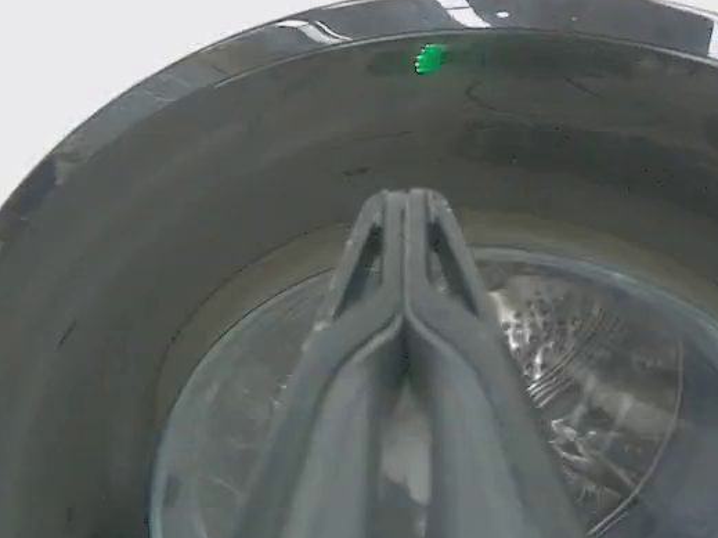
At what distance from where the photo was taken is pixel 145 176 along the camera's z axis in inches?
10.05

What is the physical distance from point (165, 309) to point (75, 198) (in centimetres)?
6.1

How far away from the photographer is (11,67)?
0.270 m

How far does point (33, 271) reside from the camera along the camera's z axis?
0.901 ft

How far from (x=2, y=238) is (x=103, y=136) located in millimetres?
61

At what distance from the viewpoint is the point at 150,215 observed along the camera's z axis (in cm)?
26.6

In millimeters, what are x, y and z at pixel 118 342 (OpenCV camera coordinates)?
(-100, 30, 299)

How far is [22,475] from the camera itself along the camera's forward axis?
309mm

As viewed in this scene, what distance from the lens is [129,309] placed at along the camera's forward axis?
29.1 centimetres

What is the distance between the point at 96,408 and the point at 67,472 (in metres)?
0.031

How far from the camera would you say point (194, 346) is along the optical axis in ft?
1.015

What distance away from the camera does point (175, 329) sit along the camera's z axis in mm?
303

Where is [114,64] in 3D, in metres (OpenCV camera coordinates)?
(-0.098, -0.081, 0.269)

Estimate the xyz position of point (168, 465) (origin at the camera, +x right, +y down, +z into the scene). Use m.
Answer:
(-0.088, 0.090, 0.336)

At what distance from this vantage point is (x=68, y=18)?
263 millimetres
